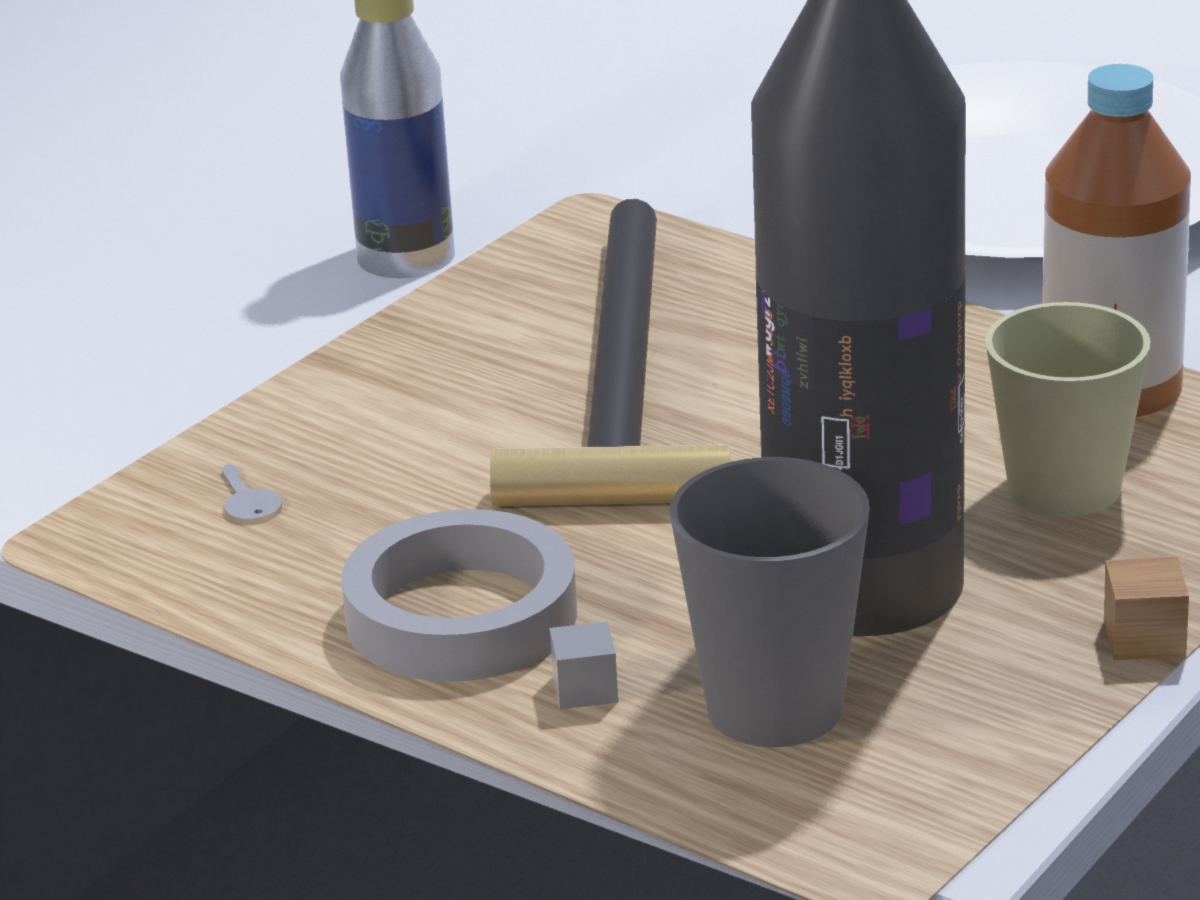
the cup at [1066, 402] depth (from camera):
154 centimeters
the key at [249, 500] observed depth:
162 centimeters
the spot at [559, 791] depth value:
141 centimeters
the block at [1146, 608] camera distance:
146 centimeters
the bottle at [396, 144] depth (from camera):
178 centimeters
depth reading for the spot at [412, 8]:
176 centimeters
